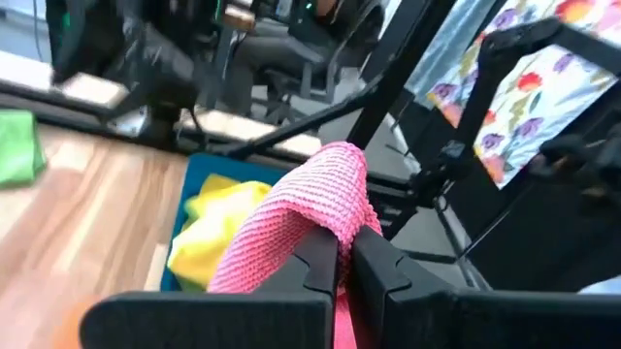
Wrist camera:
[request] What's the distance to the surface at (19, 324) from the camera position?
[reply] 32.1 cm
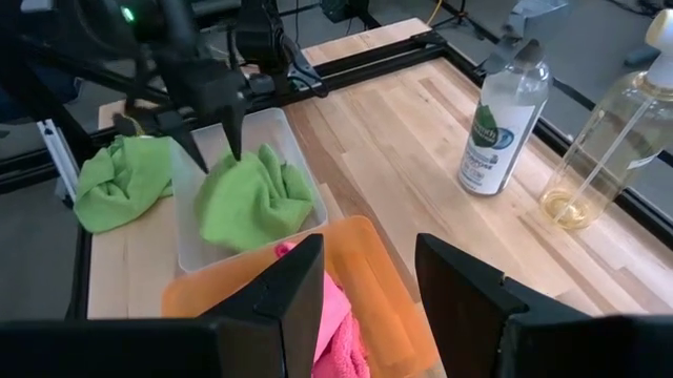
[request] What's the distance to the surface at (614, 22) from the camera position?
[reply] 243.8 cm
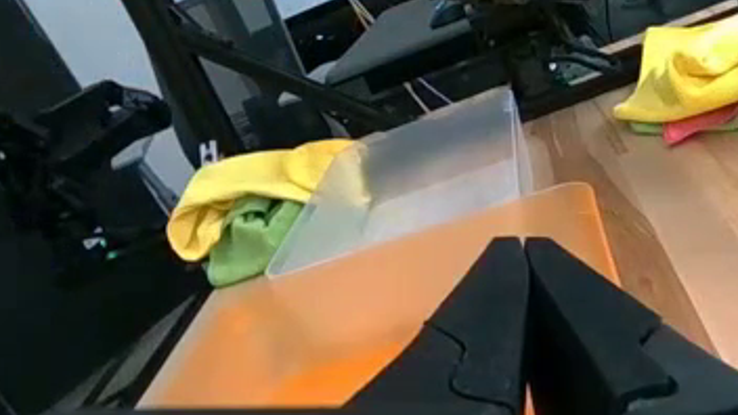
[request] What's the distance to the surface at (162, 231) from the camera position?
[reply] 93.2 cm
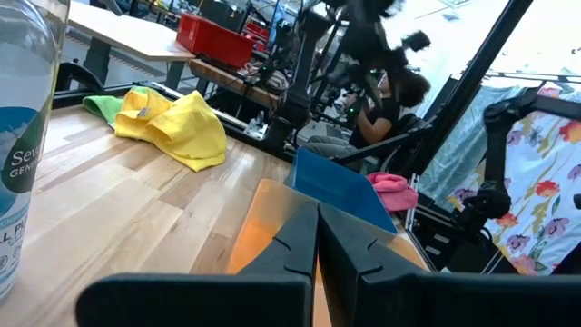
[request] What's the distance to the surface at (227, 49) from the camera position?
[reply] 192.9 cm
